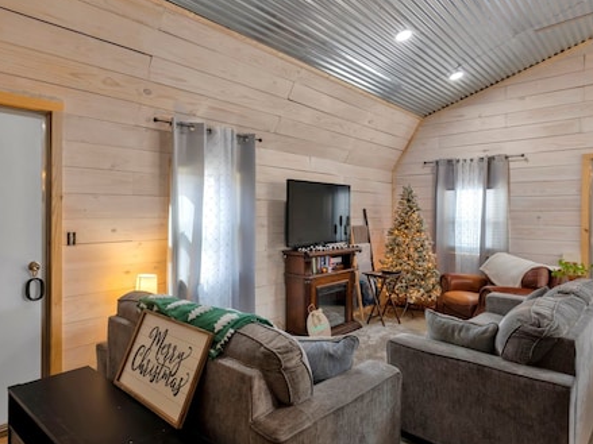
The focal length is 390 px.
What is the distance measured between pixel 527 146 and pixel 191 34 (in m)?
4.29

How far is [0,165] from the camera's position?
2.30 meters

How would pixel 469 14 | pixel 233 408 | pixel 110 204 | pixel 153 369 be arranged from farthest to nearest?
pixel 469 14
pixel 110 204
pixel 153 369
pixel 233 408

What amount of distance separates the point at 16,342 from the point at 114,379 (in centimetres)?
108

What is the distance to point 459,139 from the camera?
18.3 ft

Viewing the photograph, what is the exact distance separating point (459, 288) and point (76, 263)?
4.09 m

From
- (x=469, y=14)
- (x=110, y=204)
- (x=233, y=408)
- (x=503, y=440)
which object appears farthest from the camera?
(x=469, y=14)

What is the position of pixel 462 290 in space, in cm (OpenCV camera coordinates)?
(193, 81, 475)

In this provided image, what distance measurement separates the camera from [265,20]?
298 centimetres

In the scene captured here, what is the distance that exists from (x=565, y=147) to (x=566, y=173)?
0.99 feet

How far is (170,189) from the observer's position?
317cm

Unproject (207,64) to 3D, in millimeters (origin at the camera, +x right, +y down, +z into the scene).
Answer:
(-720, -1255, 3105)

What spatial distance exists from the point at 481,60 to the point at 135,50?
3685 mm

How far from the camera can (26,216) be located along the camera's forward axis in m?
2.42

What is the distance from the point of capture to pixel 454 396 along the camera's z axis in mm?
2133

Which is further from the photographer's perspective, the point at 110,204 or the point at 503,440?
the point at 110,204

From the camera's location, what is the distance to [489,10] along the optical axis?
3.51 metres

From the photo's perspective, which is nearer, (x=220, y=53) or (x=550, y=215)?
(x=220, y=53)

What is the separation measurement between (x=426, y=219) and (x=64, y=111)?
4.84 metres

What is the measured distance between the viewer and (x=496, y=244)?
5184 millimetres

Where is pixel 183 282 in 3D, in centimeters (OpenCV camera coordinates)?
(-95, 50, 319)

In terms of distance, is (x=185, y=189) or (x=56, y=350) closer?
(x=56, y=350)

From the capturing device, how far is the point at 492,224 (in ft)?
17.1
